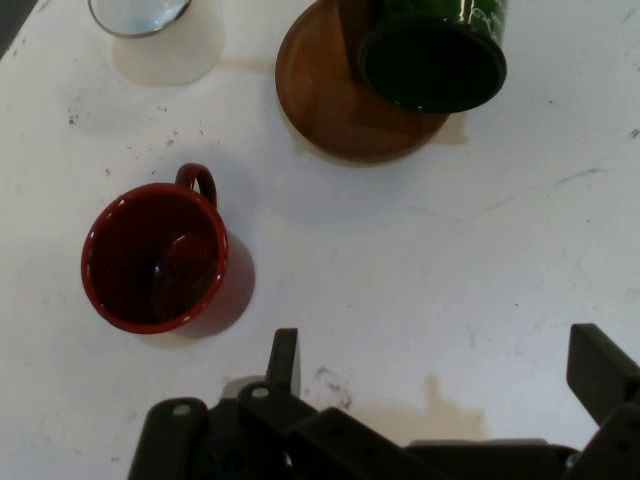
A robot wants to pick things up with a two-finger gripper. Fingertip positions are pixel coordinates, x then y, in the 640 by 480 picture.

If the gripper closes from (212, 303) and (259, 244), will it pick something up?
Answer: No

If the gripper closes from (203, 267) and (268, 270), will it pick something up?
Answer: Yes

